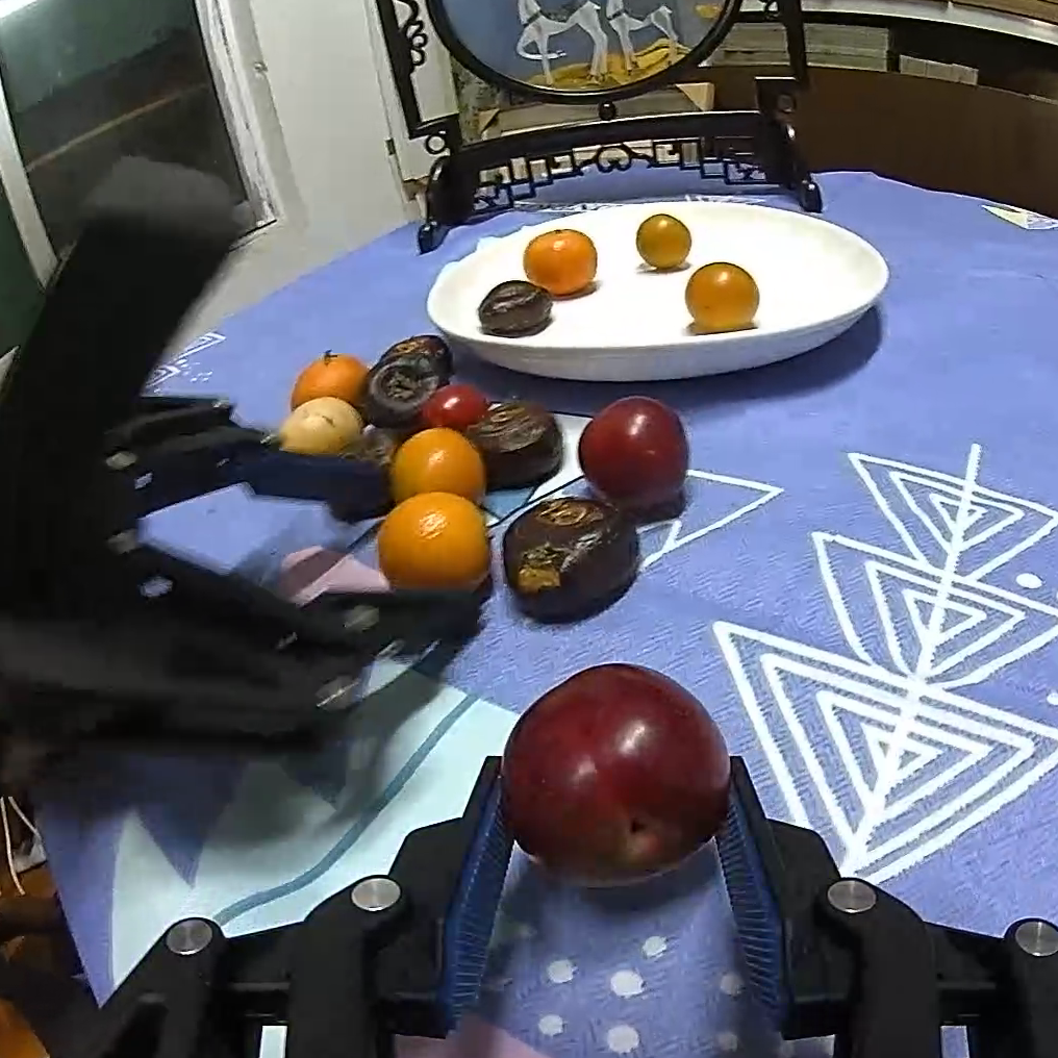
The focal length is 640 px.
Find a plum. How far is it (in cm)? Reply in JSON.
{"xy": [614, 773], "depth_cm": 9.7}
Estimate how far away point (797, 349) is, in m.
0.26
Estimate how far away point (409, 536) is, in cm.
18.5
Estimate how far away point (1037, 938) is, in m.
0.06
